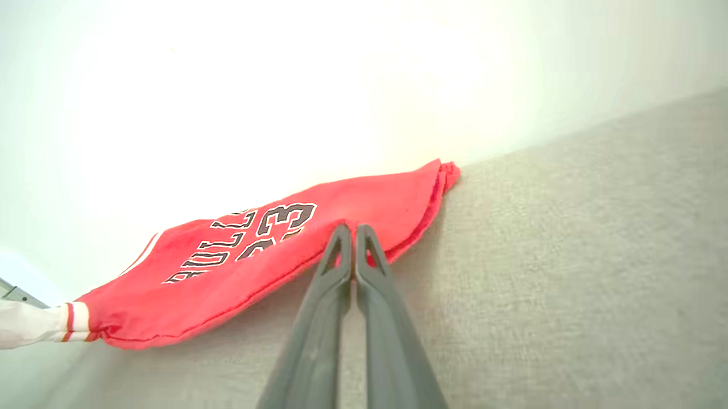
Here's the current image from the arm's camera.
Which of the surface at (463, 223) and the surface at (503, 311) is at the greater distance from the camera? The surface at (463, 223).
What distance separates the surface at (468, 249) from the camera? Around 17.4 centimeters.
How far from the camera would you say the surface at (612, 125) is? Around 22.6 centimeters.
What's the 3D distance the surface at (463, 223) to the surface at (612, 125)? Around 16.6 centimeters.
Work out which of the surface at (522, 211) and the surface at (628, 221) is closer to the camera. The surface at (628, 221).
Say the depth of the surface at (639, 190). Around 16.2 centimeters.
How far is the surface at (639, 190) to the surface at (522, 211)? Around 6.7 centimeters.
